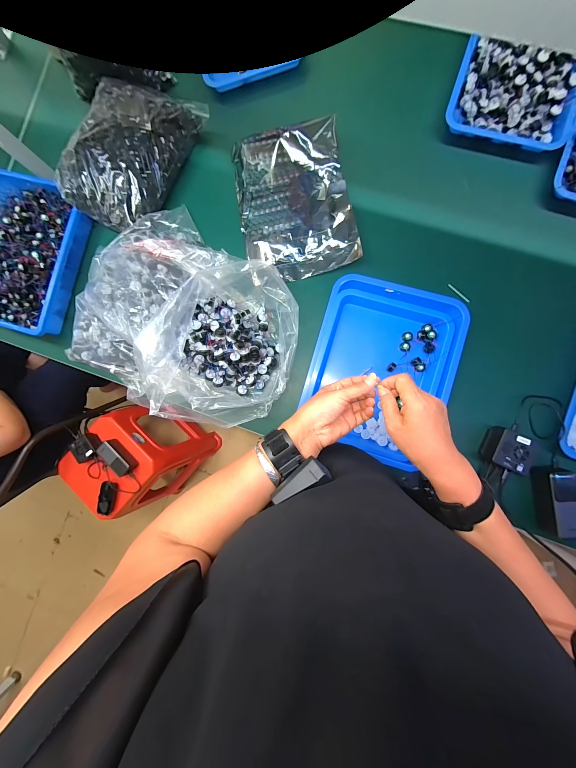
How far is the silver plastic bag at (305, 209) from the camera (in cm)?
58.4
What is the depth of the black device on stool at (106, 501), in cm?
89.6
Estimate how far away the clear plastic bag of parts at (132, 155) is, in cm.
58.9
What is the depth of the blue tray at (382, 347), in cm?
57.0
